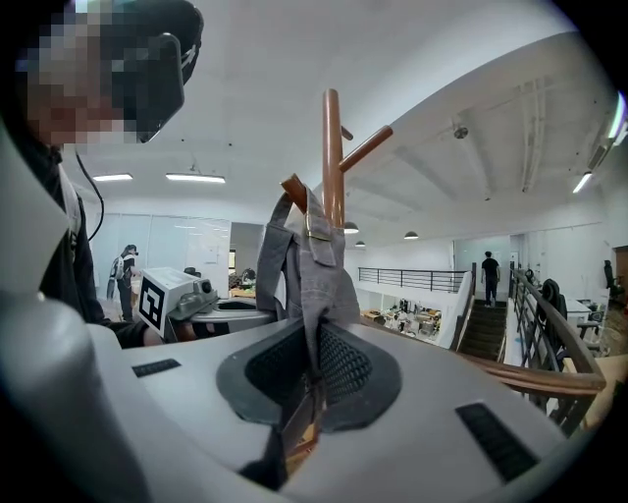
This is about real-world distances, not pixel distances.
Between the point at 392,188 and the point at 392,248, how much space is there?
154.08 inches

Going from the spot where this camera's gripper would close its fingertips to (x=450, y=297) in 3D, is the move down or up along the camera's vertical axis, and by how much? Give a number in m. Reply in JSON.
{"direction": "down", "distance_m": 1.821}

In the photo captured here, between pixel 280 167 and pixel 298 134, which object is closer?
pixel 298 134

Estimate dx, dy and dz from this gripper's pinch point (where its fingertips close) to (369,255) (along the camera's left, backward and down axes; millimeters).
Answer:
(-3207, -8406, 374)

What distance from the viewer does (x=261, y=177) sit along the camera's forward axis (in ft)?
11.89

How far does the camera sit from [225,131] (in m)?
2.08

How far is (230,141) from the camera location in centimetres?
235.5

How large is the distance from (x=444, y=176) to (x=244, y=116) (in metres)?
4.91

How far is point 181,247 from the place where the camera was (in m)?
2.85

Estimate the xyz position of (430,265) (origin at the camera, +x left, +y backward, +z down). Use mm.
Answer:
(-4901, -5416, 728)

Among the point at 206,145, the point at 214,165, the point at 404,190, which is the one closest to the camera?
the point at 206,145

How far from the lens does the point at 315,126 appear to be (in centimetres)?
216.1

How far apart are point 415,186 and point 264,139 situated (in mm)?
4266

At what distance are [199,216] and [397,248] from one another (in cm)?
798.0

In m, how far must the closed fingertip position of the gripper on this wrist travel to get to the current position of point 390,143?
1.24

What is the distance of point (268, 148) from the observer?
105.82 inches

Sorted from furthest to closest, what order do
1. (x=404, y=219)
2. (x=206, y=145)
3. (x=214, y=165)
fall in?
1. (x=404, y=219)
2. (x=214, y=165)
3. (x=206, y=145)

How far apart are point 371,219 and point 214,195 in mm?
6128

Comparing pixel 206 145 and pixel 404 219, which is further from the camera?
pixel 404 219

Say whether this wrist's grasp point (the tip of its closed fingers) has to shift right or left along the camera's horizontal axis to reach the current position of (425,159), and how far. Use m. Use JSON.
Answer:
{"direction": "right", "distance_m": 2.580}

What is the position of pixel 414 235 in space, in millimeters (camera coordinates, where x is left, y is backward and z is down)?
(-3774, -5049, -511)

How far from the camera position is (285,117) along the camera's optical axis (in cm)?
199.4

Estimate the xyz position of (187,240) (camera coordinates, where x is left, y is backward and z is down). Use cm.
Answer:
(308.4, -295.1, -20.6)

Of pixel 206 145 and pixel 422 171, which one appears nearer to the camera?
pixel 206 145

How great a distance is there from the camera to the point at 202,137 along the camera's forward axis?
2066 mm

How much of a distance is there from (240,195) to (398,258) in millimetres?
7177

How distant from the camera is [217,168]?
305.4cm
